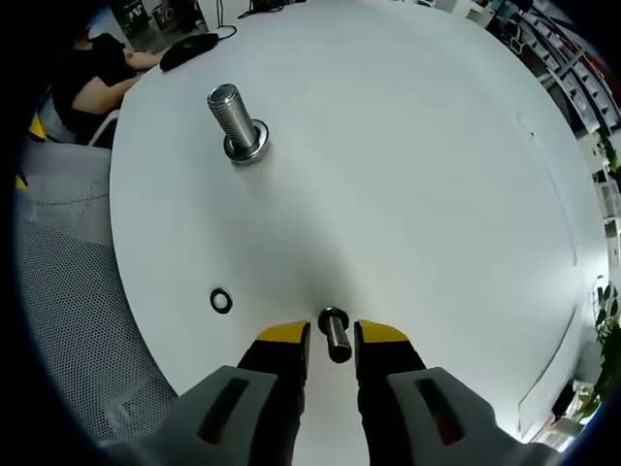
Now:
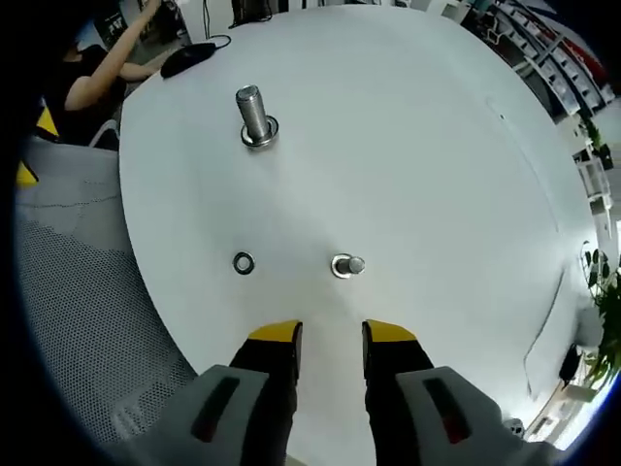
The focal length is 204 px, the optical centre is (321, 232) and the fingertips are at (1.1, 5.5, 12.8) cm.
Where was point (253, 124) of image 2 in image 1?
[235, 133]
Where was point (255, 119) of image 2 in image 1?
[237, 127]
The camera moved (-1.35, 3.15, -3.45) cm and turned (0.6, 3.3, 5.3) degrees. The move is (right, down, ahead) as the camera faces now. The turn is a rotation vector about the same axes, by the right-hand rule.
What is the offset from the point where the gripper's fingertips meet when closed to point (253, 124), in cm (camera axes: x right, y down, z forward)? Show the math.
In image 1: (235, 133)
Lens distortion: noticeable, but triangulation still works here
Without the rotation = (235, 133) rotated by (-0.6, -3.3, -5.3) degrees = (212, 142)
Shift in x = 212 - 253 = -41 px
Pixels from centre = 212 - 321 = -109 px
Depth = (focal length * move right - pixels from centre * move ahead) / shift = (204 * (-1.35) - (-109) * (-3.45)) / (-41) = (-275.4 - 376.05) / (-41) = -651.45 / (-41) = 15.9 cm
Right of the camera ≈ -6.2 cm
Down from the camera ≈ -9.8 cm
From the fingertips = (right, down, depth) - fingertips = (-6.2, -9.8, 15.9) - (1.1, 5.5, 12.8) = (-7.3, -15.3, 3.1) cm
Is that point where the fingertips would close? no
